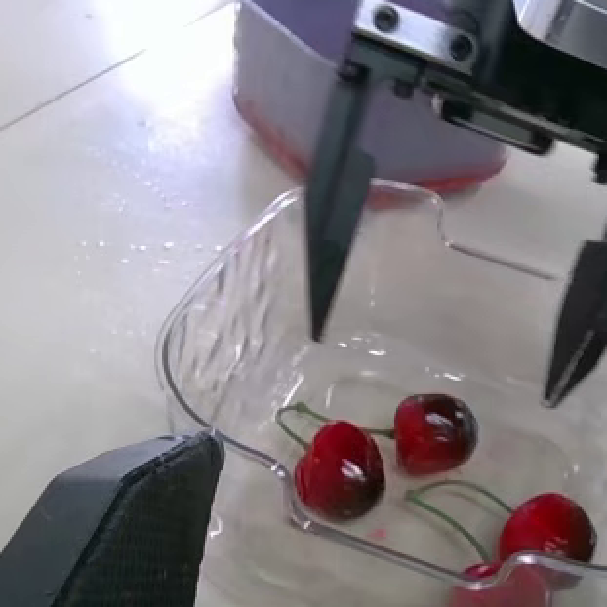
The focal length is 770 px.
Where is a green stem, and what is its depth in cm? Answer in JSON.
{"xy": [438, 485], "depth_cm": 27.5}
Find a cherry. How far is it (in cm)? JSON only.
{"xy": [438, 426], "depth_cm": 26.2}
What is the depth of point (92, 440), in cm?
25.9
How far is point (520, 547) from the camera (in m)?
0.24
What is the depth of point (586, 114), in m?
0.19
